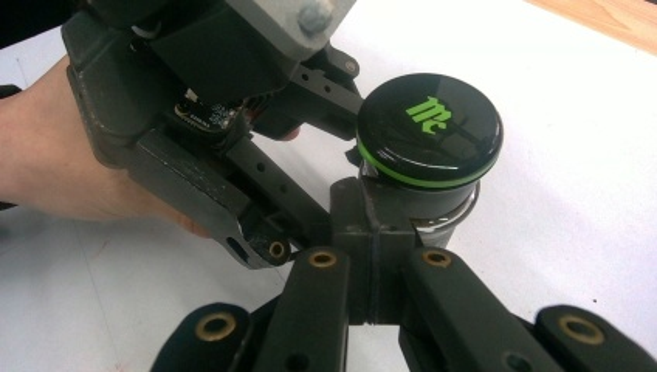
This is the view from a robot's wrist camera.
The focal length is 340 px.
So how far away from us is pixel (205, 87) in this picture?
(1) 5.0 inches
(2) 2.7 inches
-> (2)
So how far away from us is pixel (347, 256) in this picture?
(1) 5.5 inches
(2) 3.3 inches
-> (2)
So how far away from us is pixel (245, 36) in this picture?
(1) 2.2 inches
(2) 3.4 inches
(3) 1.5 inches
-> (1)
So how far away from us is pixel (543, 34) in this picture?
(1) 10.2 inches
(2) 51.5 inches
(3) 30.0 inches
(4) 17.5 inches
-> (1)
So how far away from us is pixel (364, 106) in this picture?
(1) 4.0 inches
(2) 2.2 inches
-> (1)
